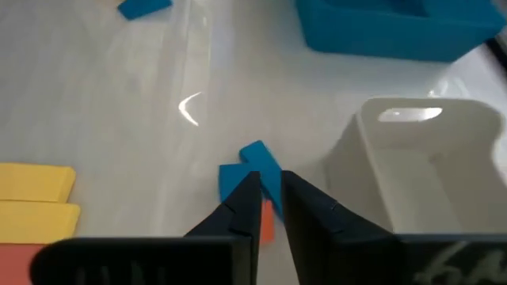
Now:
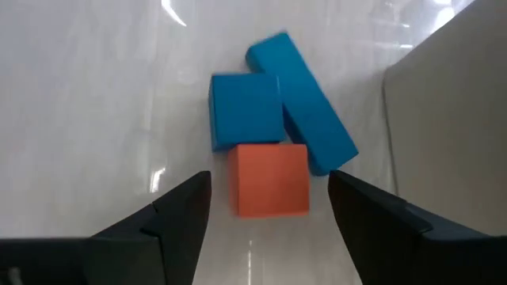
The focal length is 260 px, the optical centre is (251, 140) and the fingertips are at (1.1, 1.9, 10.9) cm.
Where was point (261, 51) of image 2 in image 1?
[246, 151]
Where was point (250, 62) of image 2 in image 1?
[241, 157]
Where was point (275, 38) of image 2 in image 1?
[254, 144]
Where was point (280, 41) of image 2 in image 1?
[257, 146]
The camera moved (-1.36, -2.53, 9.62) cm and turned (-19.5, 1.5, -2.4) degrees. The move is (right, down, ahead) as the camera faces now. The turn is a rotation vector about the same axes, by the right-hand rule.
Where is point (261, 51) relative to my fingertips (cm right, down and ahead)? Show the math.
Match in image 1: (246, 151)
Lens distortion: small
Corrected for the turn = (246, 151) rotated by (19.5, -1.5, 2.4) degrees = (240, 60)
Shift in x = 240 - 261 = -21 px
Pixels from centre = 240 - 251 = -11 px
Depth = (focal length * move right - pixels from centre * move ahead) / shift = (260 * (-1.36) - (-11) * 9.62) / (-21) = (-353.6 - (-105.82)) / (-21) = -247.78 / (-21) = 11.8 cm
Right of the camera = (x - centre x) * depth / focal length = (261 - 251) * 11.8 / 260 = 0.5 cm
Down from the camera = (y - centre y) * depth / focal length = (51 - 140) * 11.8 / 260 = -4.0 cm
Offset = (right, down, depth) - fingertips = (0.5, -4.0, 11.8) - (1.1, 1.9, 10.9) = (-0.6, -5.9, 0.9) cm
If I closed now, would that point be between the fingertips? no
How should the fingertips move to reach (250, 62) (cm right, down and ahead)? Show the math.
Match in image 1: (241, 157)
Lens distortion: small
Corrected for the turn = (241, 157) rotated by (19.5, -1.5, 2.4) degrees = (235, 66)
Shift in x = 235 - 250 = -15 px
Pixels from centre = 235 - 251 = -16 px
Depth = (focal length * move right - pixels from centre * move ahead) / shift = (260 * (-1.36) - (-16) * 9.62) / (-15) = (-353.6 - (-153.92)) / (-15) = -199.68 / (-15) = 13.3 cm
Right of the camera = (x - centre x) * depth / focal length = (250 - 251) * 13.3 / 260 = -0.1 cm
Down from the camera = (y - centre y) * depth / focal length = (62 - 140) * 13.3 / 260 = -4.0 cm
Offset = (right, down, depth) - fingertips = (-0.1, -4.0, 13.3) - (1.1, 1.9, 10.9) = (-1.2, -5.9, 2.4) cm
If I closed now, would that point be between the fingertips? no
